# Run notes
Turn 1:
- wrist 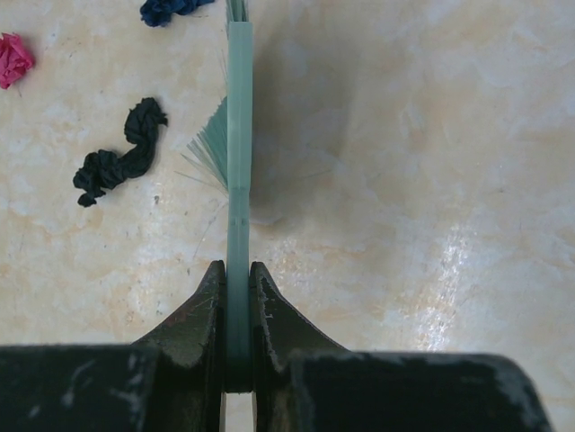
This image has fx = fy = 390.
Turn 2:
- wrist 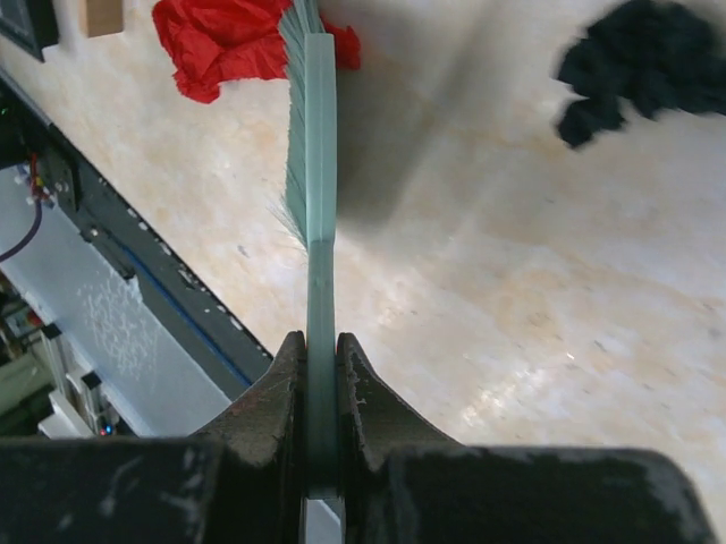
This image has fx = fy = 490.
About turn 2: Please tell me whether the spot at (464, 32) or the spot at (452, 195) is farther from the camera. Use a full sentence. Comparing the spot at (452, 195) and the spot at (464, 32), the more distant object is the spot at (452, 195).
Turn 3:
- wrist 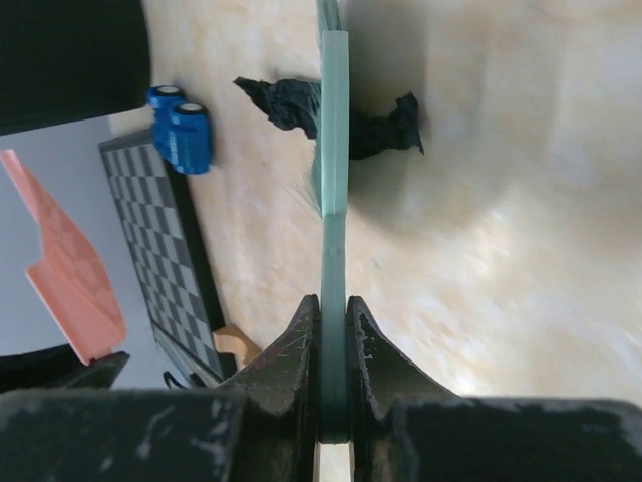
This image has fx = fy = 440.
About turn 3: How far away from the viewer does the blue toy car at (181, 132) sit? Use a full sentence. The distance from the camera to the blue toy car at (181, 132) comes out to 14.7 in.
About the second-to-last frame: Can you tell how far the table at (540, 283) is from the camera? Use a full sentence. The camera is separated from the table at (540, 283) by 8.3 in.
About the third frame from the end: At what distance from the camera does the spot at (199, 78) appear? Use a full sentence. The z-distance from the camera to the spot at (199, 78) is 10.3 in.
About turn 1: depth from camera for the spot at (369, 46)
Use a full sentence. The spot at (369, 46) is at a depth of 9.2 in.
